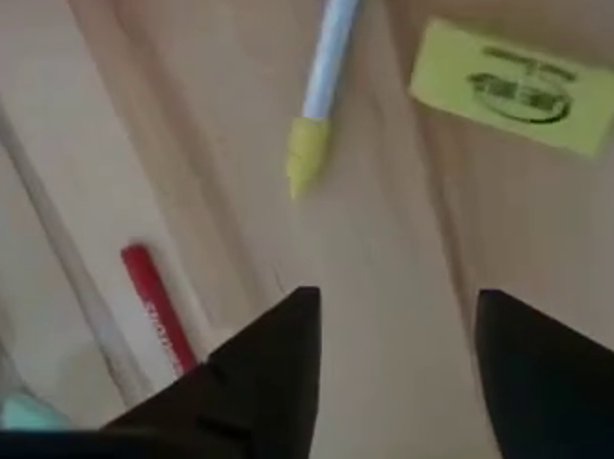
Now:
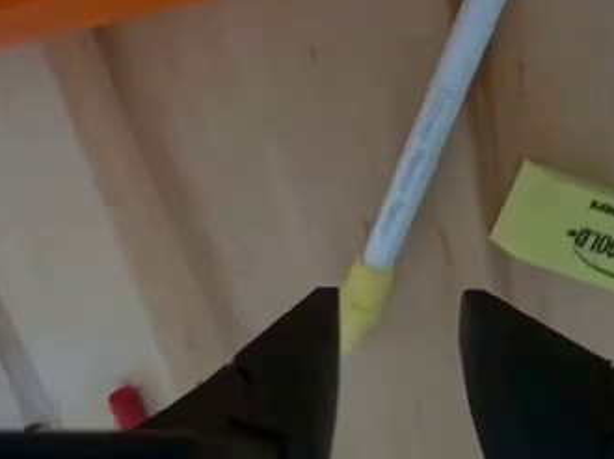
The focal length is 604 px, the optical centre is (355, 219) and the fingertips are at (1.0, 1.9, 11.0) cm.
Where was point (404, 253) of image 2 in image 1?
[337, 107]
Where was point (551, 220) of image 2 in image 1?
[455, 68]
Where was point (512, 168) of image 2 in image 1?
[420, 22]
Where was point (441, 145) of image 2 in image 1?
[353, 15]
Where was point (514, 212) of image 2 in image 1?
[426, 66]
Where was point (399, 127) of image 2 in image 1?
out of view
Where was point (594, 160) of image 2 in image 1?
[490, 12]
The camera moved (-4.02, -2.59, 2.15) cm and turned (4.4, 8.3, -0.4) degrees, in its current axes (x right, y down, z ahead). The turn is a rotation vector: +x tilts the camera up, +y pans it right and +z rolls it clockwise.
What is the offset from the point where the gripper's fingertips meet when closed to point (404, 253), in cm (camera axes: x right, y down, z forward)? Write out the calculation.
Same point in image 1: (337, 107)
Lens distortion: small
Without the rotation = (337, 107) rotated by (-4.4, -8.3, 0.4) degrees = (250, 153)
Shift in x = 250 - 404 = -154 px
Pixels from centre = 250 - 355 = -105 px
Depth = (focal length * move right - pixels from centre * move ahead) / shift = (604 * (-4.02) - (-105) * 2.15) / (-154) = (-2428.08 - (-225.75)) / (-154) = -2202.33 / (-154) = 14.3 cm
Right of the camera = (x - centre x) * depth / focal length = (404 - 355) * 14.3 / 604 = 1.2 cm
Down from the camera = (y - centre y) * depth / focal length = (253 - 219) * 14.3 / 604 = 0.8 cm
Offset = (right, down, depth) - fingertips = (1.2, 0.8, 14.3) - (1.0, 1.9, 11.0) = (0.2, -1.1, 3.3) cm
Between the fingers? no
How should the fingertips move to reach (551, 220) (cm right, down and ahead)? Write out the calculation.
Same point in image 1: (455, 68)
Lens distortion: small
Without the rotation = (455, 68) rotated by (-4.4, -8.3, 0.4) degrees = (367, 119)
Shift in x = 367 - 551 = -184 px
Pixels from centre = 367 - 355 = 12 px
Depth = (focal length * move right - pixels from centre * move ahead) / shift = (604 * (-4.02) - 12 * 2.15) / (-184) = (-2428.08 - 25.8) / (-184) = -2453.88 / (-184) = 13.3 cm
Right of the camera = (x - centre x) * depth / focal length = (551 - 355) * 13.3 / 604 = 4.3 cm
Down from the camera = (y - centre y) * depth / focal length = (220 - 219) * 13.3 / 604 = 0.0 cm
Offset = (right, down, depth) - fingertips = (4.3, 0.0, 13.3) - (1.0, 1.9, 11.0) = (3.3, -1.9, 2.3) cm
Between the fingers? no
